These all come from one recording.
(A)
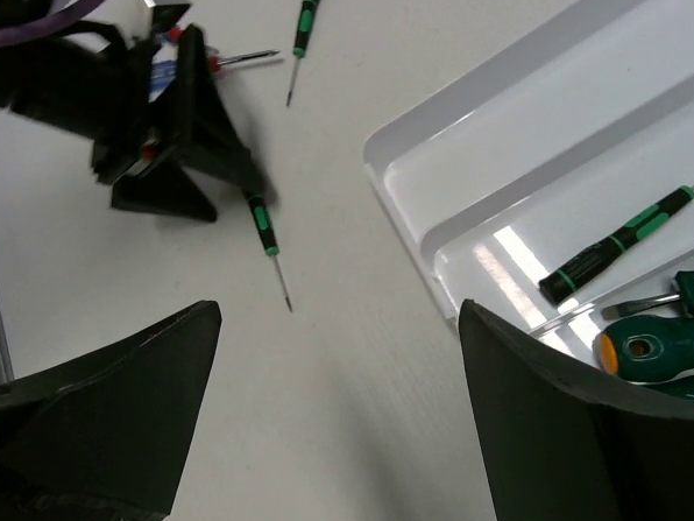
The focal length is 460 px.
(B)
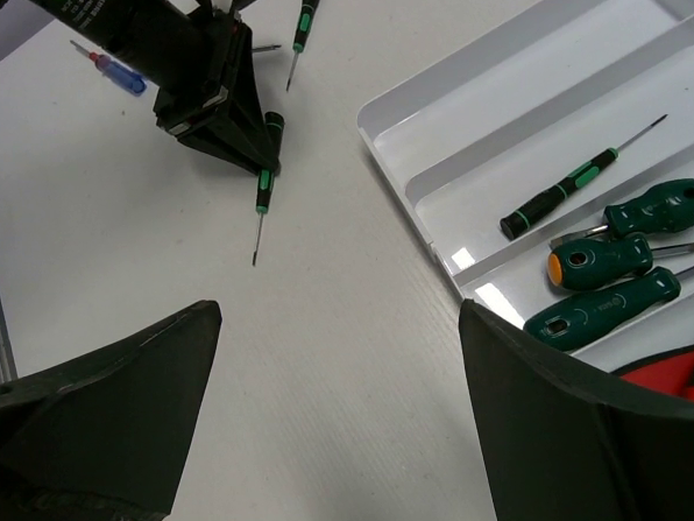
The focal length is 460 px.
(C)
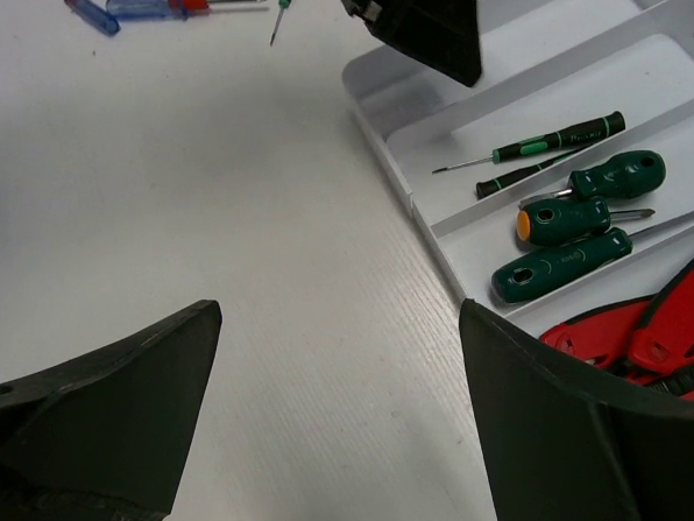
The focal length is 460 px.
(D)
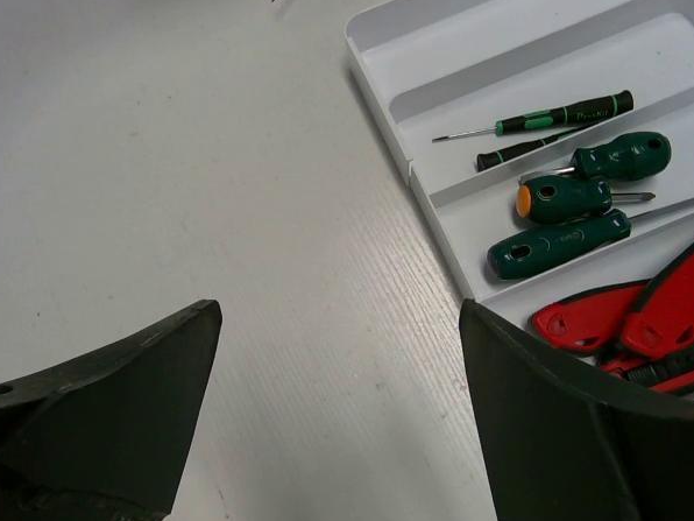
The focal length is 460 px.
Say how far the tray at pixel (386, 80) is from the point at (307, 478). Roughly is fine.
The point at (307, 478) lies at a distance from the tray at pixel (386, 80) of about 311mm.
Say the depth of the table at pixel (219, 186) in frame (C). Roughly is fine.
The table at pixel (219, 186) in frame (C) has a depth from the camera of 412mm.
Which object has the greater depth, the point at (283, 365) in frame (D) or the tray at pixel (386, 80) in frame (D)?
Comparing the point at (283, 365) in frame (D) with the tray at pixel (386, 80) in frame (D), the object at greater depth is the tray at pixel (386, 80) in frame (D).
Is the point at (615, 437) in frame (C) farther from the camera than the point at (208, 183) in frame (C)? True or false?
false
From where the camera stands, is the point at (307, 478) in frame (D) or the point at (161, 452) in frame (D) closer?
Comparing how far the point at (307, 478) in frame (D) and the point at (161, 452) in frame (D) are from the camera, the nearer is the point at (161, 452) in frame (D).
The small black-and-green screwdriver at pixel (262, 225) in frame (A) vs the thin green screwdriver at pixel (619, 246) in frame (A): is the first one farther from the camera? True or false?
true
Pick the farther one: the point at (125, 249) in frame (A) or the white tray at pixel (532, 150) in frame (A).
Between the white tray at pixel (532, 150) in frame (A) and the point at (125, 249) in frame (A), the one that lies farther from the camera is the point at (125, 249) in frame (A).
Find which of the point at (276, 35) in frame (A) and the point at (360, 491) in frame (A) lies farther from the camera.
Measured from the camera, the farther of the point at (276, 35) in frame (A) and the point at (360, 491) in frame (A) is the point at (276, 35) in frame (A).
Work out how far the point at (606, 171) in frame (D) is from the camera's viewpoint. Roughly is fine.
The depth at the point at (606, 171) in frame (D) is 308mm.
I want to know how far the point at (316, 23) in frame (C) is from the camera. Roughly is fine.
The depth of the point at (316, 23) in frame (C) is 455mm.
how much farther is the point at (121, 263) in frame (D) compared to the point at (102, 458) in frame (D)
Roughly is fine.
Subtracting the depth of the point at (102, 458) in frame (D) from that of the point at (121, 263) in frame (D) gives 282mm.
